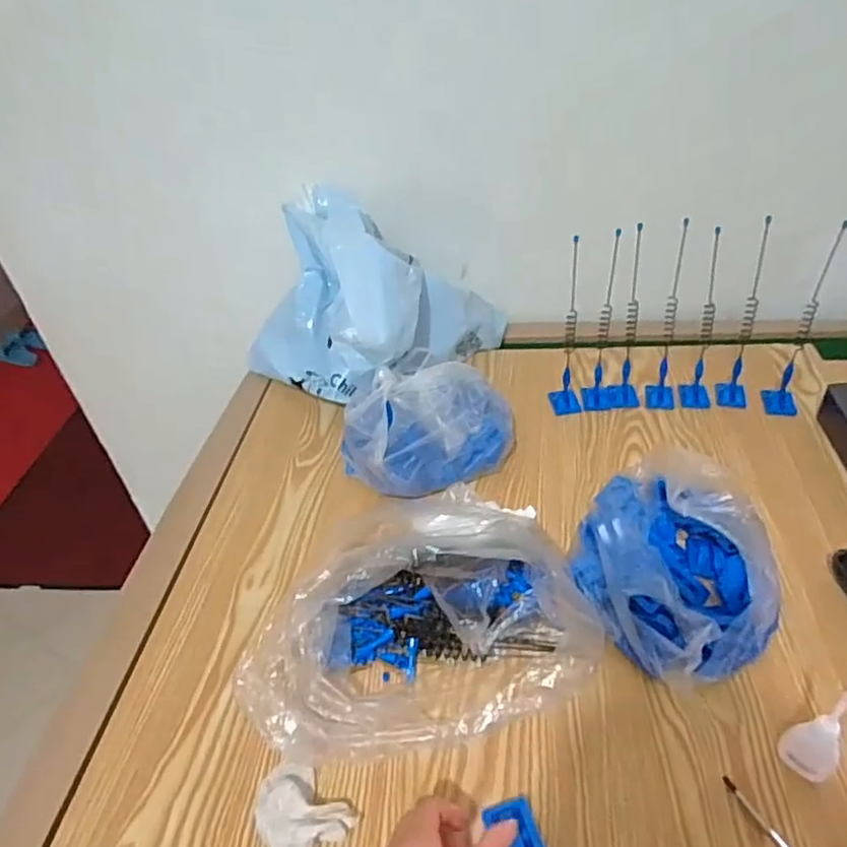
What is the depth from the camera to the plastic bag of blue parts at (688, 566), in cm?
56.0
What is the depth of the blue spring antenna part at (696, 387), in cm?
72.2
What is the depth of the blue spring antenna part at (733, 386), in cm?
72.0
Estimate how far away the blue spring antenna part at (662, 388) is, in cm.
73.2
